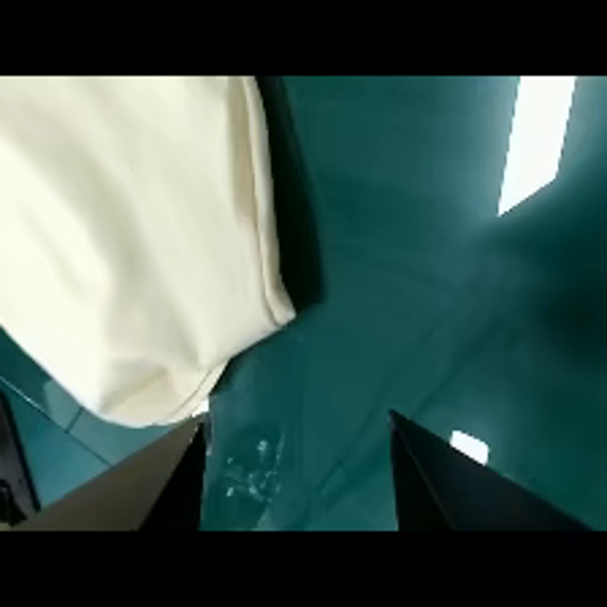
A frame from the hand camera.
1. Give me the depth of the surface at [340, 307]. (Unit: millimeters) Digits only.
220
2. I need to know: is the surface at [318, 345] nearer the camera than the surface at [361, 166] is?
No.
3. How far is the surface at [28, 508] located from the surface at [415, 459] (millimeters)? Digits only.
542
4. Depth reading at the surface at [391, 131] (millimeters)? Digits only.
176
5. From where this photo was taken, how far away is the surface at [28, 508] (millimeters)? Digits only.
600
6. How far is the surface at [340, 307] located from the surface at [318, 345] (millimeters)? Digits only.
22
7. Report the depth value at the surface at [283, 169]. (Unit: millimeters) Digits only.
209
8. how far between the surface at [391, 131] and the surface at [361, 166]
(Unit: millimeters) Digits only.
15
